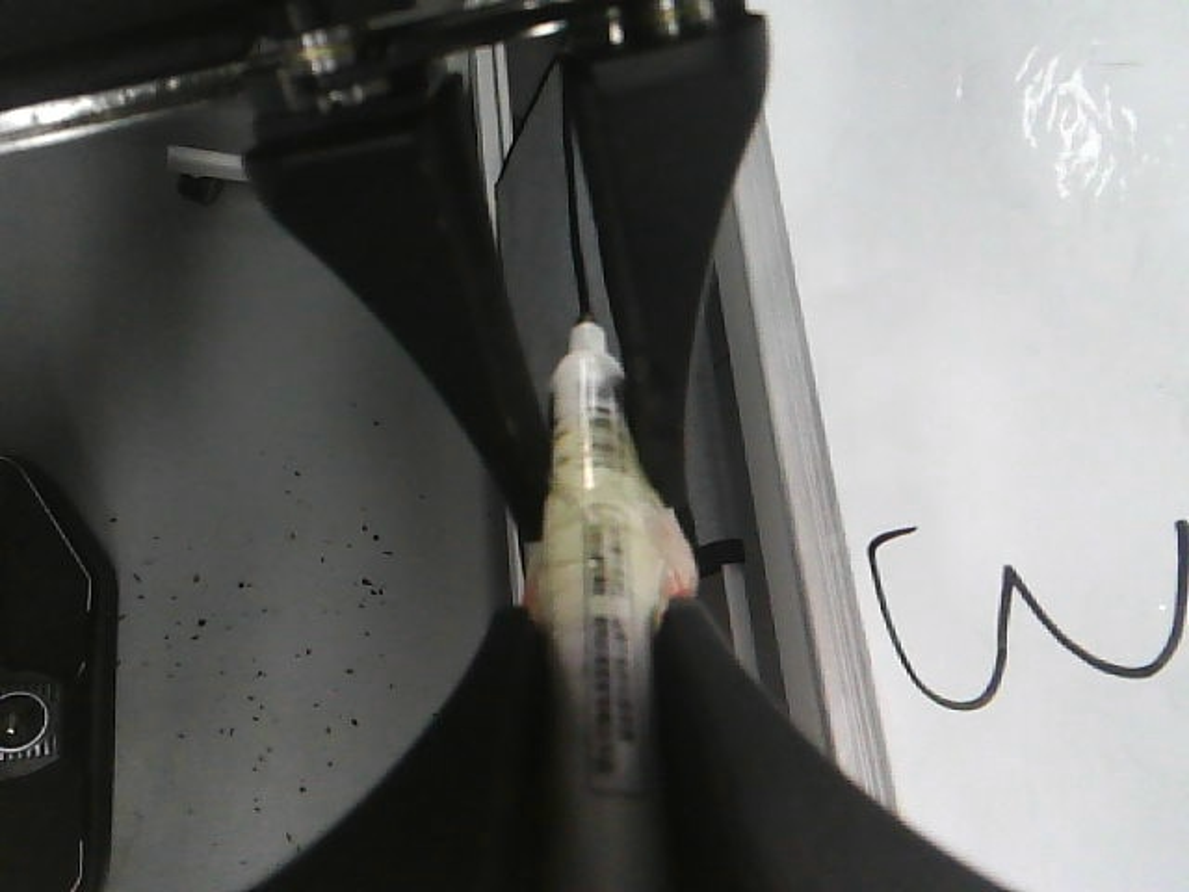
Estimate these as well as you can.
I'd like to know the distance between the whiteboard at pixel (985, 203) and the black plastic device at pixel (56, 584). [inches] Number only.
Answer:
35.0
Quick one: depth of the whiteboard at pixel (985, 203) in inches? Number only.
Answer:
13.1
